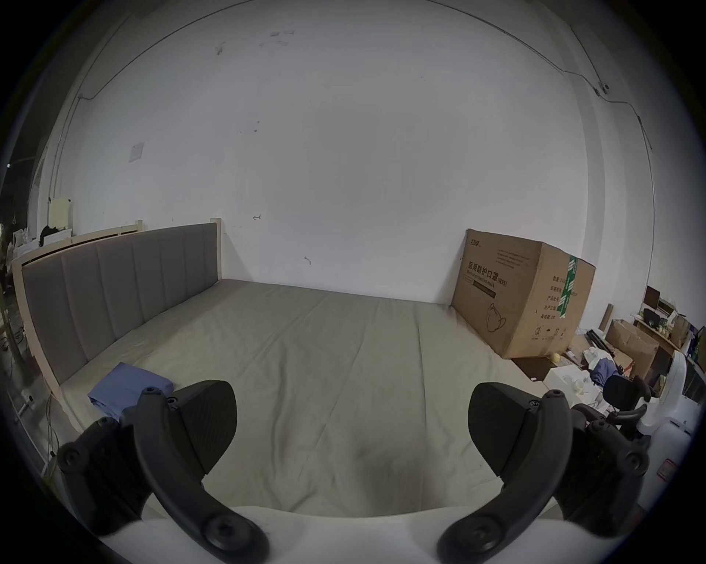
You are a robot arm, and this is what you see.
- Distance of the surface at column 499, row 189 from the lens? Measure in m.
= 1.058
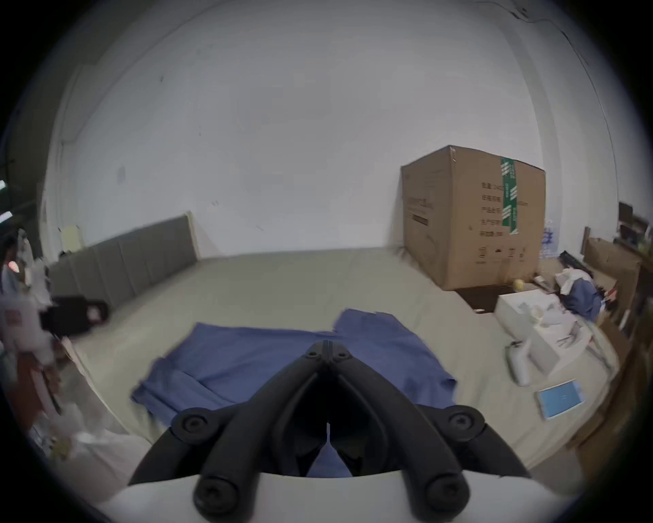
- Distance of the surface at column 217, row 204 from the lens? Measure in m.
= 1.202
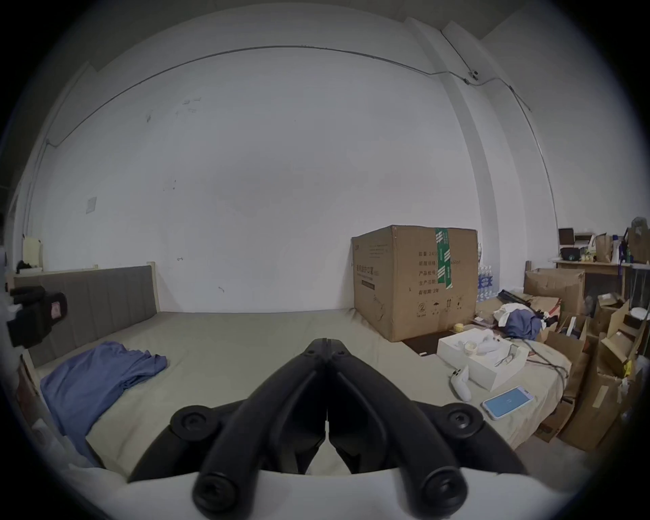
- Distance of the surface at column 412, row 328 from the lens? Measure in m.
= 0.758
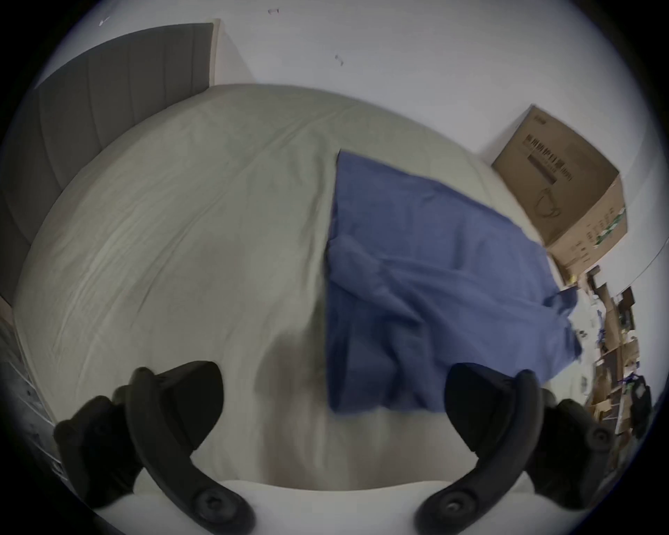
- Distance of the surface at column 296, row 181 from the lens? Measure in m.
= 0.234
